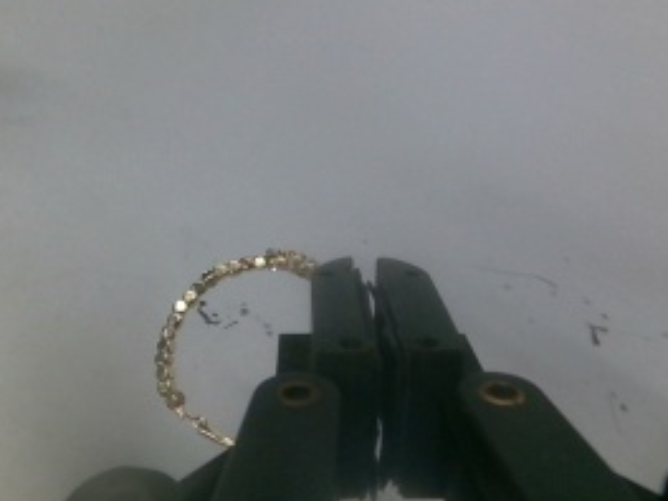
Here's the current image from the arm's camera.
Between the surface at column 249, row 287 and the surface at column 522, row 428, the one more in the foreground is the surface at column 522, row 428.
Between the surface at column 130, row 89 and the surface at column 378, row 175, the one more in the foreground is the surface at column 378, row 175.
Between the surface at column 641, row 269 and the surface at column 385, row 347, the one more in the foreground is the surface at column 385, row 347.
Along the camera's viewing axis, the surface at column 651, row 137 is 231 mm out.
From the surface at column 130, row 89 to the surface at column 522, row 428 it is 273 mm.
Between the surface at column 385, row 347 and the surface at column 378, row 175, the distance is 152 mm.
